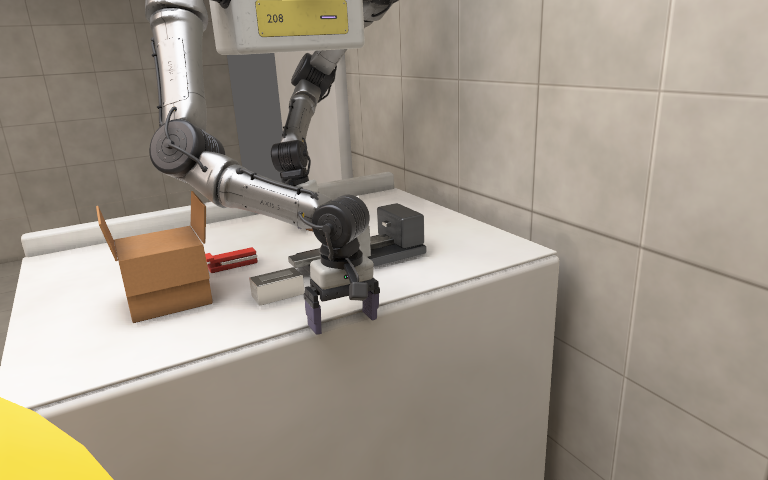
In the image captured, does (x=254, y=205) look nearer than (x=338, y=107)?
Yes

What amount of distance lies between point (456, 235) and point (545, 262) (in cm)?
23.2

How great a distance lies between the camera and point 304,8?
1.15 meters

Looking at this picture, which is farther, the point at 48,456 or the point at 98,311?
the point at 98,311

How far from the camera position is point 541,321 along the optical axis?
120.9 cm

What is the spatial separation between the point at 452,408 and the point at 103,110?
11.689ft

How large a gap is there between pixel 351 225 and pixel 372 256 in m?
0.32

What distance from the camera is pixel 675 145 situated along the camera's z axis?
3.178 feet

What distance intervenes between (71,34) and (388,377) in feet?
11.85

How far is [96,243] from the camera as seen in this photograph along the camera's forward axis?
1.36m

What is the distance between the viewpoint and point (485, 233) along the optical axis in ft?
4.31

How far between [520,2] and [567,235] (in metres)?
0.54

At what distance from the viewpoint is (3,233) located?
366.6 cm

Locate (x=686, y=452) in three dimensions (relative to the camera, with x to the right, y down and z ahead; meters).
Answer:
(0.602, 0.423, 1.080)

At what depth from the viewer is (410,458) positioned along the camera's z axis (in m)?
1.13

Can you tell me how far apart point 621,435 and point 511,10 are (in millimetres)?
998

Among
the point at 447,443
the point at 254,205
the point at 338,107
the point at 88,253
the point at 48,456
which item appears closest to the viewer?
the point at 48,456

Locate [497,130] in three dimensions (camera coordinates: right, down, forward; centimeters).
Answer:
(28.8, -27.7, 137.5)

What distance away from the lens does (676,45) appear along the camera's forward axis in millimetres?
930

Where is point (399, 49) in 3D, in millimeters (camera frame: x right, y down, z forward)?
(48, -596, 1697)

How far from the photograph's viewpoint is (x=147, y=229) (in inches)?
55.69

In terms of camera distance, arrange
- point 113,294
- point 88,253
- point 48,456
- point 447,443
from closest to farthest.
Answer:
point 48,456 → point 113,294 → point 447,443 → point 88,253

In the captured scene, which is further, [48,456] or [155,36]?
[155,36]
